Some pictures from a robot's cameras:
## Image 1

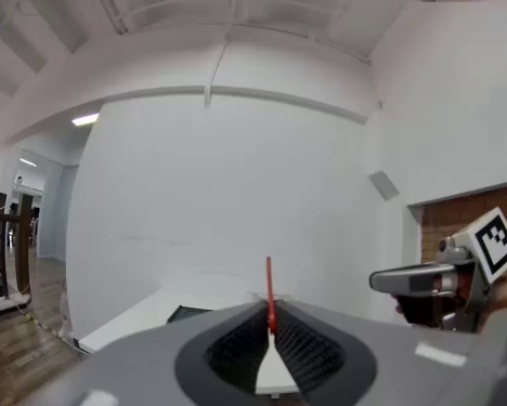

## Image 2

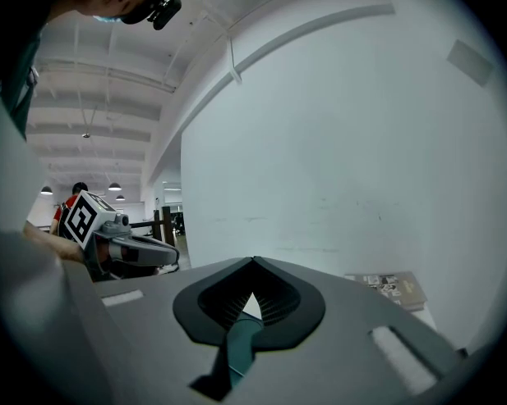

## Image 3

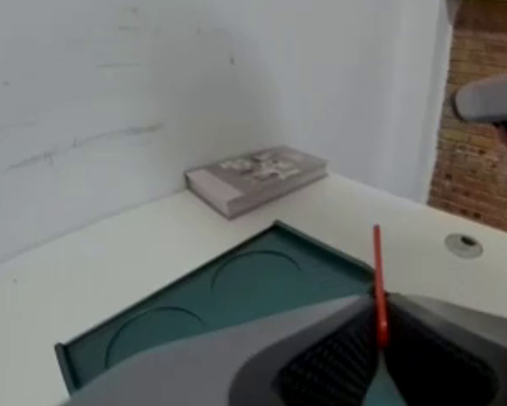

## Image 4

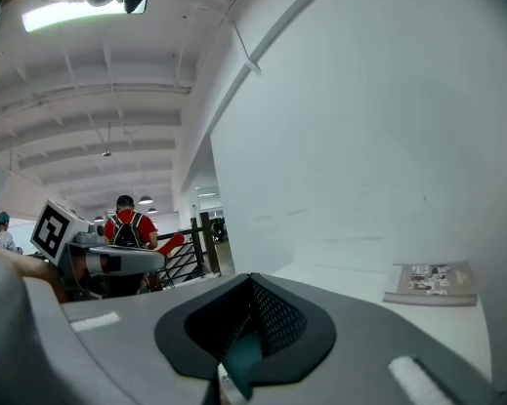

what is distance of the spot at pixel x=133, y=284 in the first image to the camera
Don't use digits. Eighty centimetres
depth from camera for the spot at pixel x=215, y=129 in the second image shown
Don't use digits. Eighty-four centimetres
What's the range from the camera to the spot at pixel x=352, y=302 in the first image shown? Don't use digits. Eighty-four centimetres
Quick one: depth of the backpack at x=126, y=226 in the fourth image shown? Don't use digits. Ninety-seven centimetres
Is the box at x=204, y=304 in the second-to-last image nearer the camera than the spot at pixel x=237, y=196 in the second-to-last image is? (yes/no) Yes
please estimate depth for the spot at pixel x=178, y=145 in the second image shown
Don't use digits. One hundred fifty-six centimetres
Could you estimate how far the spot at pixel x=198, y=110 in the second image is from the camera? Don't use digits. One hundred centimetres
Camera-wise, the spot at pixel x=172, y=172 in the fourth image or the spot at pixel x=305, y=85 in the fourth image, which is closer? The spot at pixel x=305, y=85 in the fourth image
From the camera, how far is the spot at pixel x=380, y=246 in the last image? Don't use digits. Forty-three centimetres
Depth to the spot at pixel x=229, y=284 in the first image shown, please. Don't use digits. Eighty-four centimetres
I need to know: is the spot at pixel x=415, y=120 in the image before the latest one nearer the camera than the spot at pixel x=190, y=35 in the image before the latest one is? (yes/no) No
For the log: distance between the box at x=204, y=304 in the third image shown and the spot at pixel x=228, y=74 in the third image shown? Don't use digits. Forty-seven centimetres
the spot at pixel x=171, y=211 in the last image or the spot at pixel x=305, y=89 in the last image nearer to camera The spot at pixel x=305, y=89 in the last image
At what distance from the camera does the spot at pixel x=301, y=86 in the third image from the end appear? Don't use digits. Forty-four centimetres
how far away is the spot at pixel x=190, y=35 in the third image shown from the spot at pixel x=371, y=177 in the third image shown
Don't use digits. Ninety-one centimetres
